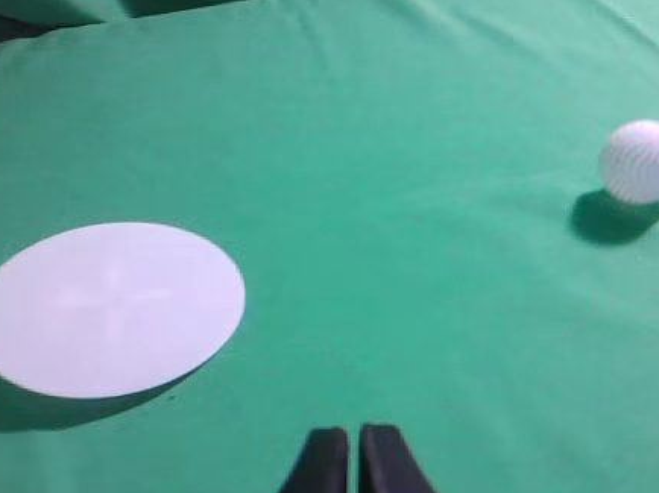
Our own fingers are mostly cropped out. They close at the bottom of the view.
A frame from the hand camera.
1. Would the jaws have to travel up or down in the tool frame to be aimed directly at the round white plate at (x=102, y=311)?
down
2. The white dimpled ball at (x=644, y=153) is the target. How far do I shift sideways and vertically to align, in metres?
0.137 m right / 0.005 m up
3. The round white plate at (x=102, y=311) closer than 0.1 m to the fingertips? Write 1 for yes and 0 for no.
0
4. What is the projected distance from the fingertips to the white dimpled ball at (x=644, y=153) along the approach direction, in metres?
0.251 m
